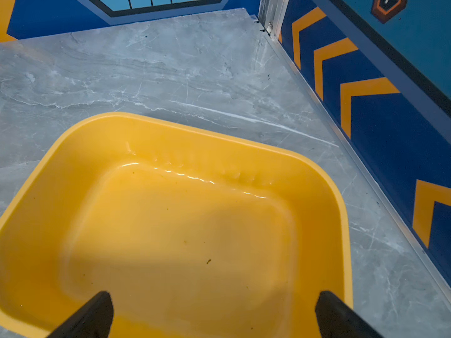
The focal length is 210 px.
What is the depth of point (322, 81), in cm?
36.3
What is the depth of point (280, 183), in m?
0.21
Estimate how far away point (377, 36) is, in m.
0.26
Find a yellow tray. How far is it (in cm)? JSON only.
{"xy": [192, 220], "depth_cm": 21.7}
